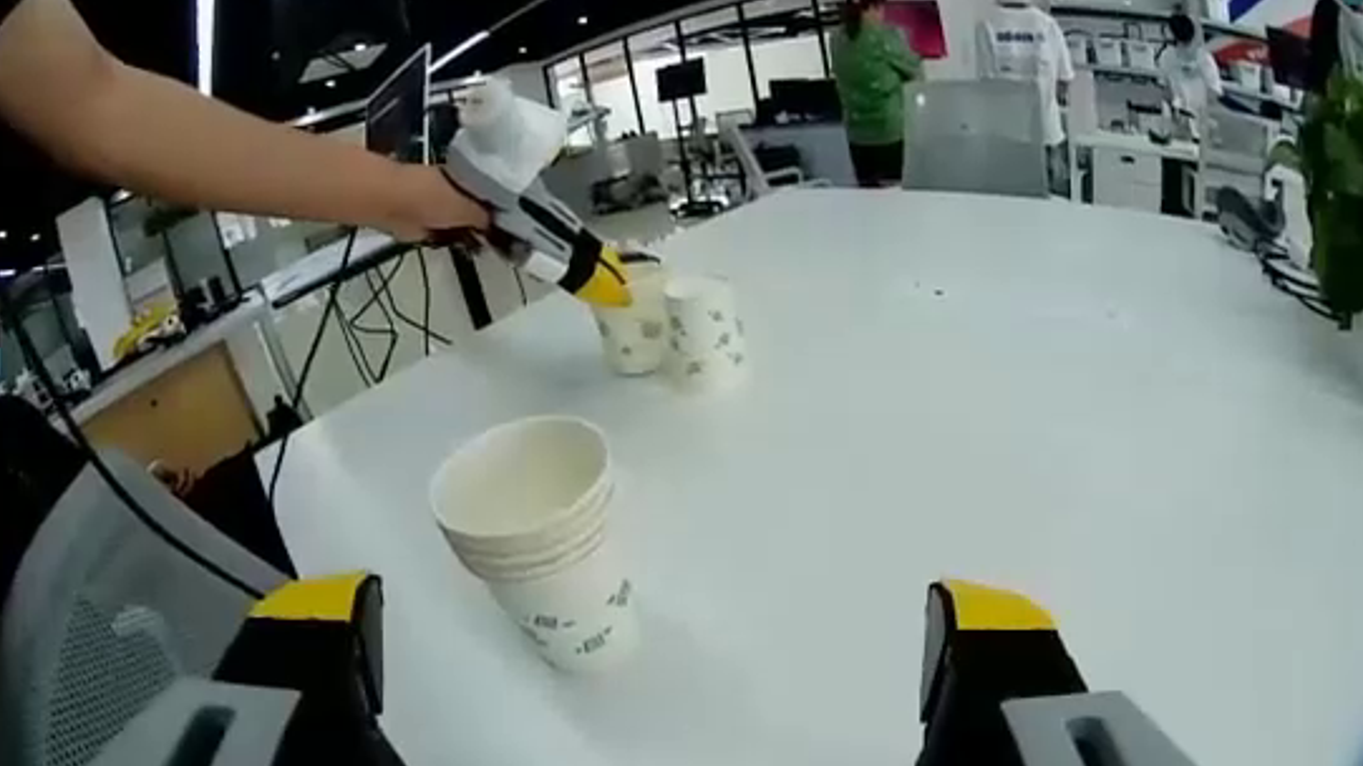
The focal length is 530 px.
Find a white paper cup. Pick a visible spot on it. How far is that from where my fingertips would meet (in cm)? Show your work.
Where the fingertips would meet: pixel (694, 546), depth: about 12.8 cm
White paper cup: pixel (706, 361), depth: about 41.3 cm
Ahead = object depth - fingertip depth = 41.3 - 12.8 = 28.5 cm
Right of the fingertips: about 3.3 cm
Down from the fingertips: about -3.0 cm
Straight-line distance = sqrt(ahead^2 + right^2 + down^2) = sqrt(28.5^2 + 3.3^2 + (-3.0)^2) = 28.8 cm
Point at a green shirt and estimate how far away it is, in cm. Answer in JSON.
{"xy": [875, 61], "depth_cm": 186.4}
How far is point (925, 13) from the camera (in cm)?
231.7
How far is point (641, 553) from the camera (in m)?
0.28
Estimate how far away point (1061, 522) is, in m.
0.21
